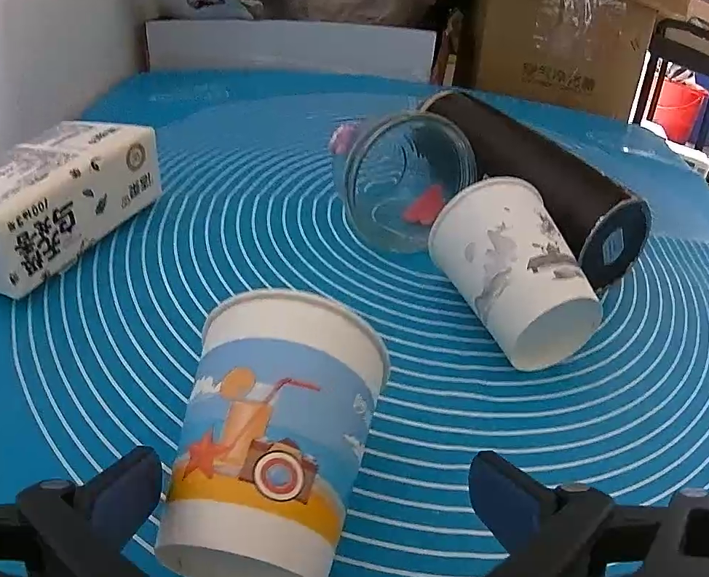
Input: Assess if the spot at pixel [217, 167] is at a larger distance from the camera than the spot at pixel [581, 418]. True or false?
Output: true
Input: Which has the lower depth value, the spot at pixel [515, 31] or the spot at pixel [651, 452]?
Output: spot at pixel [651, 452]
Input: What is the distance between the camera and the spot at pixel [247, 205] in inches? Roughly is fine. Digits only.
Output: 14
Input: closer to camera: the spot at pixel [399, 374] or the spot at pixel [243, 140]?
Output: spot at pixel [399, 374]
